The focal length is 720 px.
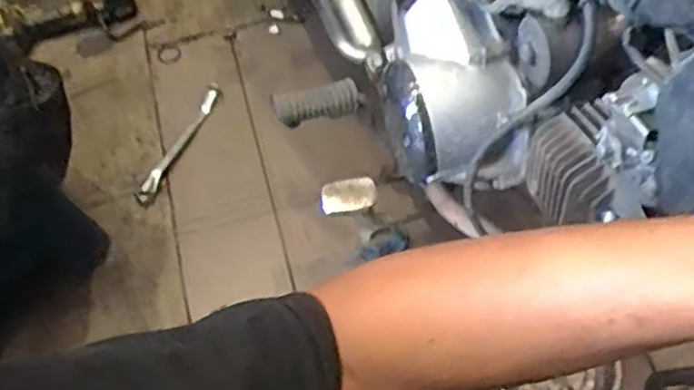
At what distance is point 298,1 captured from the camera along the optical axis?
1281 millimetres

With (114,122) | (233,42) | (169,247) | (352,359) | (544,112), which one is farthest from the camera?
(233,42)

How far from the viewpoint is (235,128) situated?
116.2 centimetres

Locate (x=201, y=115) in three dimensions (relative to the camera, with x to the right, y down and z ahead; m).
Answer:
(-0.237, -0.129, 1.165)

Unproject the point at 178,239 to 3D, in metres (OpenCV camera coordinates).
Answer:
(-0.252, 0.067, 1.073)

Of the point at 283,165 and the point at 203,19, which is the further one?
the point at 203,19

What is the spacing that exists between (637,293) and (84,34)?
130.1cm

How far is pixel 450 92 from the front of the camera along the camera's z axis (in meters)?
0.668

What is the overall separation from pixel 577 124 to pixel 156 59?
2.861ft

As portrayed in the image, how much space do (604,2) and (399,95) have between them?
0.734ft

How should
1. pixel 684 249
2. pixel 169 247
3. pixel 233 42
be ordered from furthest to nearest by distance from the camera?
pixel 233 42, pixel 169 247, pixel 684 249

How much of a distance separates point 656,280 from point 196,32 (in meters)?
1.194

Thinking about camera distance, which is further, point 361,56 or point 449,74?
point 361,56

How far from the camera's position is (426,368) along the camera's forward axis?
0.333m

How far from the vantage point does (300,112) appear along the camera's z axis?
29.38 inches

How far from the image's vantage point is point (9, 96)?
0.745 meters

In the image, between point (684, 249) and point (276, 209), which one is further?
point (276, 209)

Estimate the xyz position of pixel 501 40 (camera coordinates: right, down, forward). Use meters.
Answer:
(0.140, -0.140, 0.646)

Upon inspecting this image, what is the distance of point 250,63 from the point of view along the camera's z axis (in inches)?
51.18

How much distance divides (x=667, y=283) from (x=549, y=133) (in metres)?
0.408

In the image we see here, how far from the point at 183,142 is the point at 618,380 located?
721 millimetres

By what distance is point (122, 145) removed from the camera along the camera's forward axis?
114.9 centimetres

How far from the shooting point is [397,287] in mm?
333
